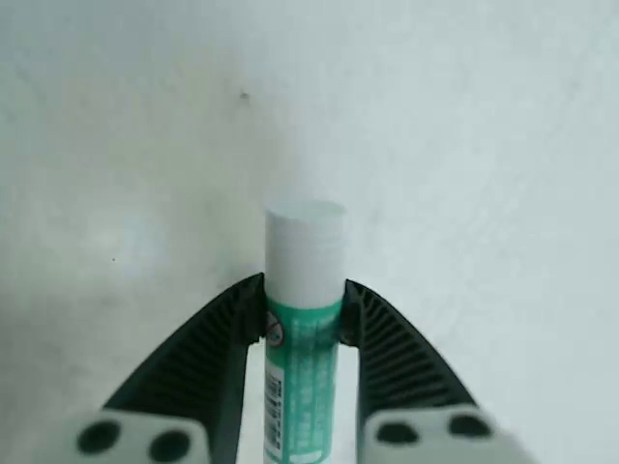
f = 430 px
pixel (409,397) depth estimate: 0.086 metres.
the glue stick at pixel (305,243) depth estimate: 0.115 metres.
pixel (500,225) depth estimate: 0.171 metres.
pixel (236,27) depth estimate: 0.144 metres.
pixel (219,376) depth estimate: 0.093 metres.
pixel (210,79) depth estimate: 0.147 metres.
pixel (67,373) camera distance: 0.162 metres.
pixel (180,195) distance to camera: 0.153 metres.
